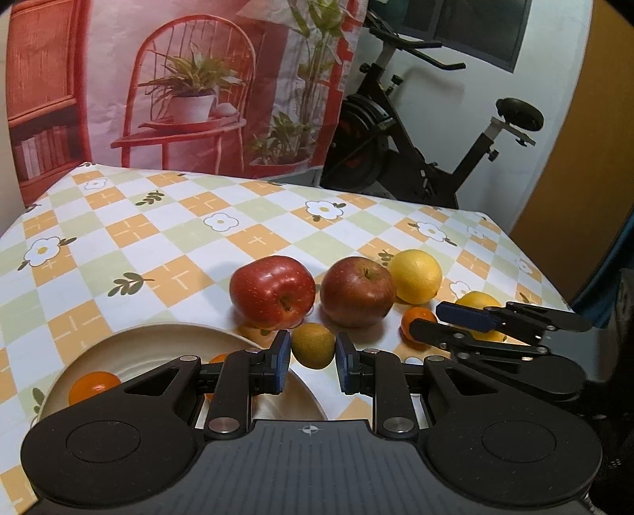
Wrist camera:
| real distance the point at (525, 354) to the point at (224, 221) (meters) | 0.346 |
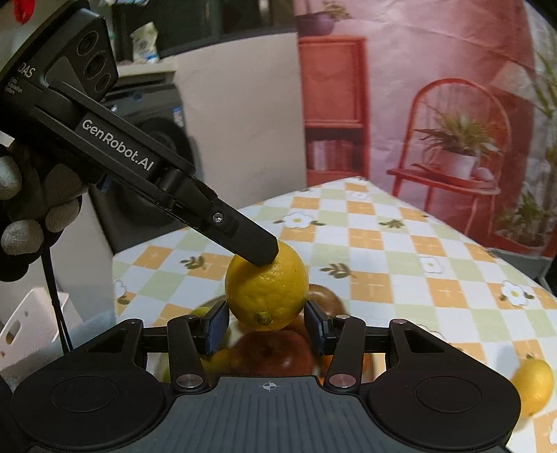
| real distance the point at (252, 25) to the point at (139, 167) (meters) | 1.322 |
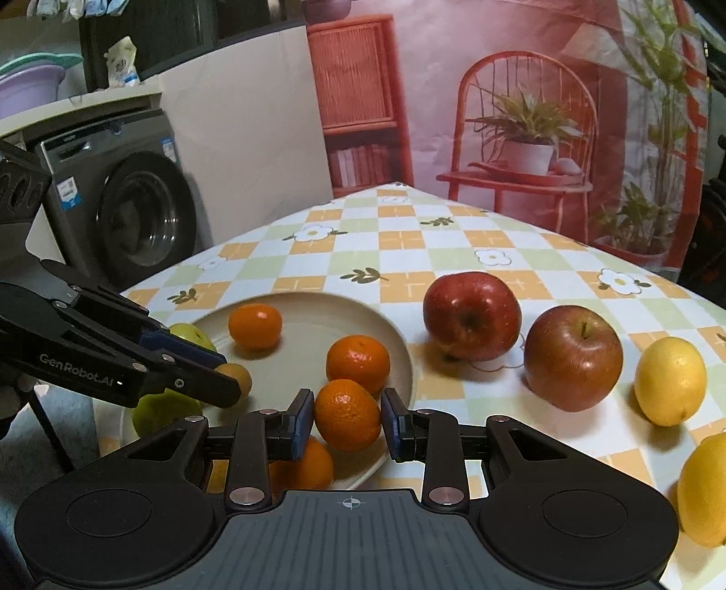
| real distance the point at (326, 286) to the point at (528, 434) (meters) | 0.272 |
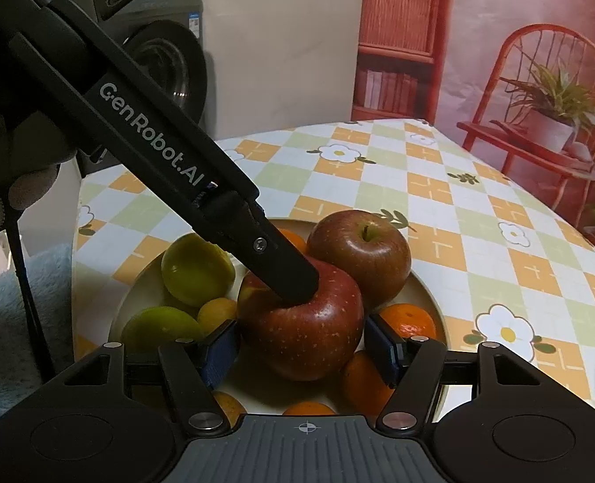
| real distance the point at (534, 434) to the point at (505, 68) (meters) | 0.834 |
